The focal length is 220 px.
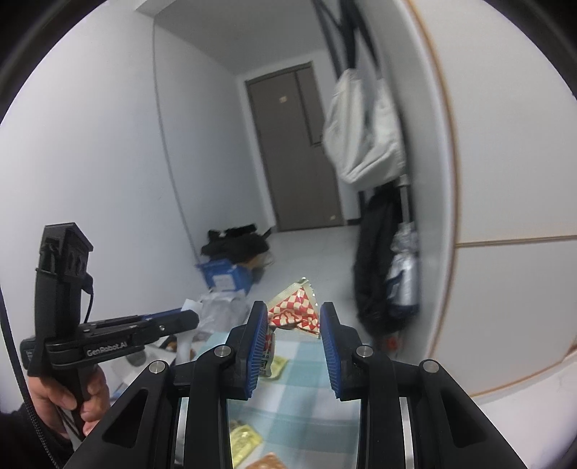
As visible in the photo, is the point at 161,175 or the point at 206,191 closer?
the point at 161,175

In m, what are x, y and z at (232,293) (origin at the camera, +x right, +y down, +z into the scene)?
(-0.410, 0.289, 1.436)

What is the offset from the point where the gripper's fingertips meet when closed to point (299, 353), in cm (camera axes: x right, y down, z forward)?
(1.3, 21.1, 36.9)

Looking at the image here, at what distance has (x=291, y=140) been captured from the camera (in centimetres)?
228.2

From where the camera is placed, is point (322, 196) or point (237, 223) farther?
point (322, 196)

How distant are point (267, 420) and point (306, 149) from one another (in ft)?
7.983

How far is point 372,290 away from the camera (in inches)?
22.20

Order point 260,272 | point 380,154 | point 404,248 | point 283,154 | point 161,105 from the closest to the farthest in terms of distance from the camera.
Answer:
point 380,154 < point 404,248 < point 161,105 < point 260,272 < point 283,154

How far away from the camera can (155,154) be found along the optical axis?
43.26 inches

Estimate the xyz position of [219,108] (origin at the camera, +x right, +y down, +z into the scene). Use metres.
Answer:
(-0.723, -1.372, 1.741)

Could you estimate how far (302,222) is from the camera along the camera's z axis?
267.7cm

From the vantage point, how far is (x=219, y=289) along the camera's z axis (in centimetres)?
156.3

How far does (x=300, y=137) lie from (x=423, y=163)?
2204mm

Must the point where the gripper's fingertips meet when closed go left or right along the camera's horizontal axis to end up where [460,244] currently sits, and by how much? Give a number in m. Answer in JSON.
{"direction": "right", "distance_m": 0.264}

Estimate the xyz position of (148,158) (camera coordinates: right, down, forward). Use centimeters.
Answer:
(-87.8, -55.2, 104.7)

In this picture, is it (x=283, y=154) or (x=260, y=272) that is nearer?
(x=260, y=272)

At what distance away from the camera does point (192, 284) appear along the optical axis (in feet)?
4.603

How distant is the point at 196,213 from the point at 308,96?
1.733 m

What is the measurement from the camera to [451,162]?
0.240 metres

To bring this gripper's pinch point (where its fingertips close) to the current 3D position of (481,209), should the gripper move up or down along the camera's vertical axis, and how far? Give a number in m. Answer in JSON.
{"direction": "up", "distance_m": 0.099}

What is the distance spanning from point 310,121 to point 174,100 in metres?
1.455

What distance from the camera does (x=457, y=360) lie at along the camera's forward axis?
374 millimetres

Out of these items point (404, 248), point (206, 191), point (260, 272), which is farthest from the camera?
point (260, 272)

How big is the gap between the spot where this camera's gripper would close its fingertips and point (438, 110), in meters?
0.319

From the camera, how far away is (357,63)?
16.14 inches

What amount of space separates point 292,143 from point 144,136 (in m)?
1.661

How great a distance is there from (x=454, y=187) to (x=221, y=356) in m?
0.344
